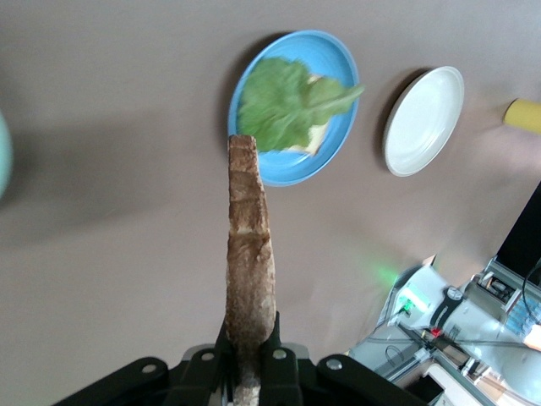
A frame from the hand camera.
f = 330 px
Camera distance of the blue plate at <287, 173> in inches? Approx. 18.7 inches
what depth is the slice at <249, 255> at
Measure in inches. Approx. 5.0 inches
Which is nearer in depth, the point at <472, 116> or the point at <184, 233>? The point at <184, 233>
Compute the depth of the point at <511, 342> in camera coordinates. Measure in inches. Approx. 32.4 inches
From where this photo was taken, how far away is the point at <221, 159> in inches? Approx. 16.8 inches
